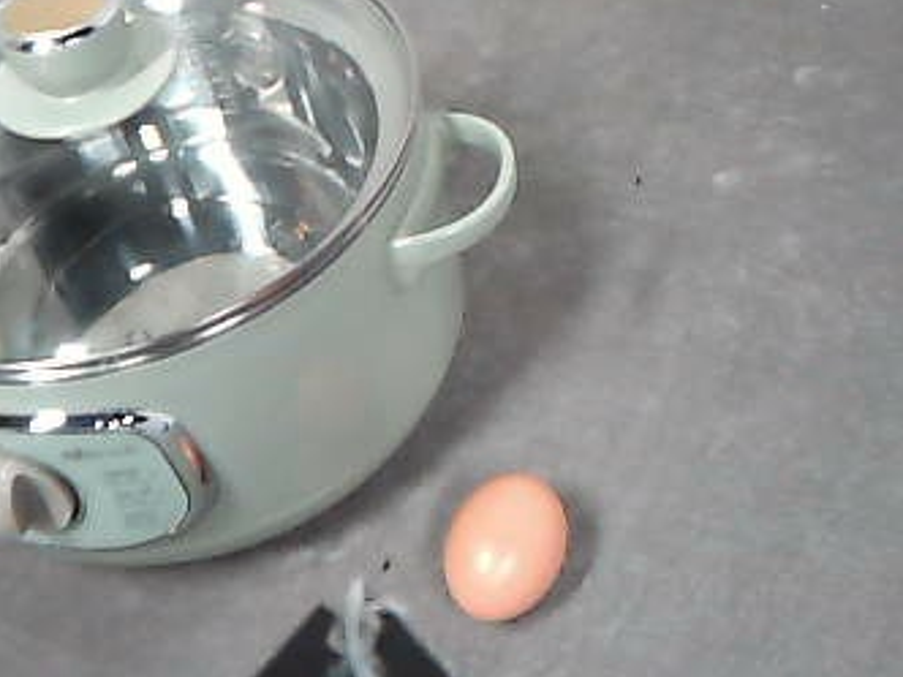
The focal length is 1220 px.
Q: Would denying that the egg at (509, 528) is to the right of the lid be a mistake?
A: yes
Q: If you cut the photo vertically between the egg at (509, 528) and the lid, would the lid be on the left-hand piece?
A: yes
